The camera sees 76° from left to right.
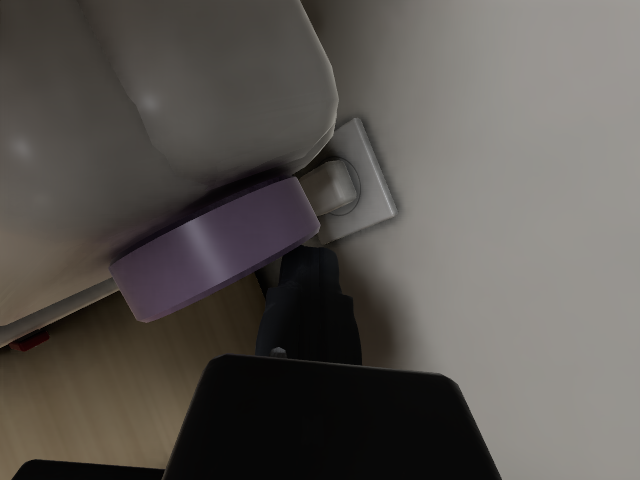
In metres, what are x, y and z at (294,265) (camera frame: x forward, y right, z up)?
(0.146, -0.009, -0.009)

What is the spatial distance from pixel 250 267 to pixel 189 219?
24mm

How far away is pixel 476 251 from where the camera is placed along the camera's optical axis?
0.959 feet

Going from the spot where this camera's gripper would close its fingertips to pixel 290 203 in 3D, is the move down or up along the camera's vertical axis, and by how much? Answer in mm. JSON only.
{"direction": "up", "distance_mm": 23}

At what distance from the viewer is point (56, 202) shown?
8.9 cm

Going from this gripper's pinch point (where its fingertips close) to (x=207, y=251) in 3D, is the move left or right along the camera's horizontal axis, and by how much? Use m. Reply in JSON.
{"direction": "left", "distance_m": 0.030}

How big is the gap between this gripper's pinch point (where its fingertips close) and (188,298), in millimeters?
56

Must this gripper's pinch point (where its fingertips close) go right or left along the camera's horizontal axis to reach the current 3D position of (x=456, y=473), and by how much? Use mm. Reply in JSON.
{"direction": "right", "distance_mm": 17}

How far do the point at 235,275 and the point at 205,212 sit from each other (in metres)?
0.021

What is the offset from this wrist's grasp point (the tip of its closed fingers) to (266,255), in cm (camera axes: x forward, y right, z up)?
(-3.8, -1.3, 0.5)

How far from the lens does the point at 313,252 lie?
159 millimetres

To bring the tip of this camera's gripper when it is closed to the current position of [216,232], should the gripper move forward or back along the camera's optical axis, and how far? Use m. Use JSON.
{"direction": "back", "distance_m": 0.043}

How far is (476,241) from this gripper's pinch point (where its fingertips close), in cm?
16.9

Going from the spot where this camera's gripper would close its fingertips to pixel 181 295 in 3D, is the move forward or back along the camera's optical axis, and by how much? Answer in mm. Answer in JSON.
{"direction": "back", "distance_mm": 42}

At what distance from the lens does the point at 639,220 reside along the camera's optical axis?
9.04 inches

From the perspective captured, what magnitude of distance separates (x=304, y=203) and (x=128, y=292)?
0.223 feet

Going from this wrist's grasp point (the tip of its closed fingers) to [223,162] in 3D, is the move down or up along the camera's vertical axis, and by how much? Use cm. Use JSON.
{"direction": "up", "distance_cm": 3.2}

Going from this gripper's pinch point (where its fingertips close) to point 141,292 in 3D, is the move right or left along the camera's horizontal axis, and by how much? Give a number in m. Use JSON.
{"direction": "left", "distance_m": 0.053}

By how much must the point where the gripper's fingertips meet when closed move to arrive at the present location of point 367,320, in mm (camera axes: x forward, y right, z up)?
(202, 48, -63)

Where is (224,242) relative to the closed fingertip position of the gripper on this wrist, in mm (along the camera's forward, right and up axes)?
(-42, -25, 9)
